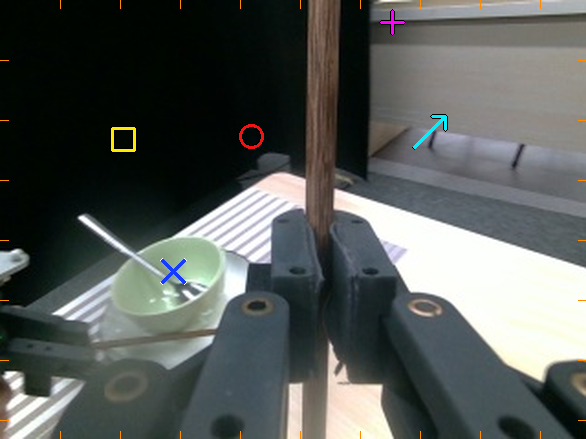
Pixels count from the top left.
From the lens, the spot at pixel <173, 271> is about 0.47 meters away.
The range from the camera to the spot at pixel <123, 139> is 1.29 meters.
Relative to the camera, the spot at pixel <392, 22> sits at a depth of 1.56 meters.
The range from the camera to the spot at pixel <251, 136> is 1.75 meters.
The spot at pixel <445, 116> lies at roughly 1.62 meters from the camera.
